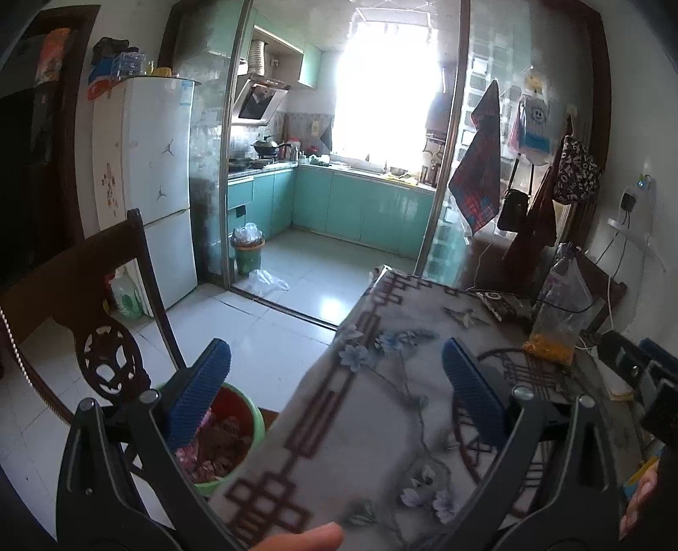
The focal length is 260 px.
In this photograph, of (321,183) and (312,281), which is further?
(321,183)

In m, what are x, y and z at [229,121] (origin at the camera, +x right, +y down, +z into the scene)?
(-0.651, -0.867, 1.292)

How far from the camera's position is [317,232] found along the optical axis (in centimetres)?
296.7

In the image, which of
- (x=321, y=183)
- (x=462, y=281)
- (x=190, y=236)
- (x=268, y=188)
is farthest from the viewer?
(x=321, y=183)

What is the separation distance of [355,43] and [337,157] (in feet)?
4.890

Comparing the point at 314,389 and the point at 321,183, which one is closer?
the point at 314,389

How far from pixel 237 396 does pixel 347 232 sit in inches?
99.13

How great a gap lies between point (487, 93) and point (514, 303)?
85.2 centimetres

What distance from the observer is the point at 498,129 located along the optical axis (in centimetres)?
82.2

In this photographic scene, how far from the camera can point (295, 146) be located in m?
2.924

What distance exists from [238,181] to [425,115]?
2.088 metres

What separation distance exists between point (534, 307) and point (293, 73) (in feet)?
10.090

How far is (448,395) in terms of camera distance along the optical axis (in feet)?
1.270

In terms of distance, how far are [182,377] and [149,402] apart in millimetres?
18

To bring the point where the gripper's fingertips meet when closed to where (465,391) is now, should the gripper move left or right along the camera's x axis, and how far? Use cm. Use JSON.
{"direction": "right", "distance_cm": 5.2}

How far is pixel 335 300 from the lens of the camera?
6.195 ft

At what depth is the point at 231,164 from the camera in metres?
1.880

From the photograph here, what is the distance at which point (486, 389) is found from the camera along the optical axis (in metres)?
0.073

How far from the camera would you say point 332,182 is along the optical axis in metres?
2.654

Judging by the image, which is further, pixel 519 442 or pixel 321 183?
pixel 321 183

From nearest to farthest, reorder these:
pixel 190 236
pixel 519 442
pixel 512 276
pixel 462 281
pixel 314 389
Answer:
pixel 519 442 < pixel 314 389 < pixel 512 276 < pixel 462 281 < pixel 190 236

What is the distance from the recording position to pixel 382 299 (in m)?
0.633

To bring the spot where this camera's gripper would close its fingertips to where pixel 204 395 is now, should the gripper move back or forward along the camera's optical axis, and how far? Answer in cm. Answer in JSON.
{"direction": "back", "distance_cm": 4.8}

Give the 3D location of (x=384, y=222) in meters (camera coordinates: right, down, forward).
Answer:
(0.481, -0.447, 2.657)

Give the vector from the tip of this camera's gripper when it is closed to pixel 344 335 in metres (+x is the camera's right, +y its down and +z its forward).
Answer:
(0.013, 0.103, 0.372)

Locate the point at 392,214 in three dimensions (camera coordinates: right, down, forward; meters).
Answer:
(0.555, -0.521, 2.589)

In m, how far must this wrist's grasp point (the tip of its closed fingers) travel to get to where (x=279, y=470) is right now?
0.263
